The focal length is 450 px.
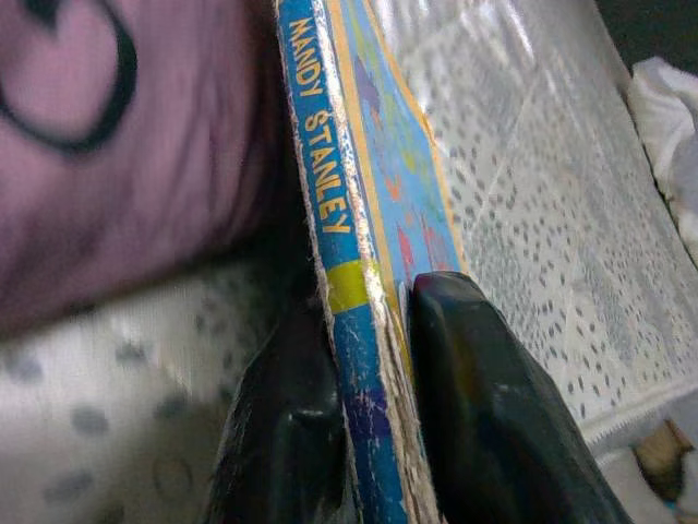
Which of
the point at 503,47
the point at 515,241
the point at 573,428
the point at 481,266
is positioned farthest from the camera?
the point at 503,47

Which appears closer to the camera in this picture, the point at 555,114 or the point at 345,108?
the point at 345,108

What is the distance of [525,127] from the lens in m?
0.325

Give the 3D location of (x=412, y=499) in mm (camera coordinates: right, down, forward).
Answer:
(8, 31, 58)

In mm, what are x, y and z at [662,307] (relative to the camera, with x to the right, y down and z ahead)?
(267, 38, 384)

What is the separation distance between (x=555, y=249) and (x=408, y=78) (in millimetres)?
142

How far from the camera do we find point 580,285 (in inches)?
11.31

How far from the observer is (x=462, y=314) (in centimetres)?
7.1

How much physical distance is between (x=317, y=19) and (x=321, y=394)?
6.4 centimetres

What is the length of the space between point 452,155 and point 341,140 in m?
0.184

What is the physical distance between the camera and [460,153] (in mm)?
250

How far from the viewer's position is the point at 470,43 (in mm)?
310

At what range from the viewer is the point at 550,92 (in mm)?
397

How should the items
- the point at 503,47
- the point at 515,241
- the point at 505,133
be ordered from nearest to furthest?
the point at 515,241 → the point at 505,133 → the point at 503,47

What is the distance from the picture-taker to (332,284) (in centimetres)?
6.6

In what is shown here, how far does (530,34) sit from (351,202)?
44.3 centimetres

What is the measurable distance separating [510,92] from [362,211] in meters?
0.310

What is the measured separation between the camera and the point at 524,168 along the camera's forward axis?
0.298m

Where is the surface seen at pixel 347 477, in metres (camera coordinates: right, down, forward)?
(-0.001, 0.029, 0.061)

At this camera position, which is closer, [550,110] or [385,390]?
[385,390]

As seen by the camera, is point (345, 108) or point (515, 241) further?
point (515, 241)

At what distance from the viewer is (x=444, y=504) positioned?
0.203 feet
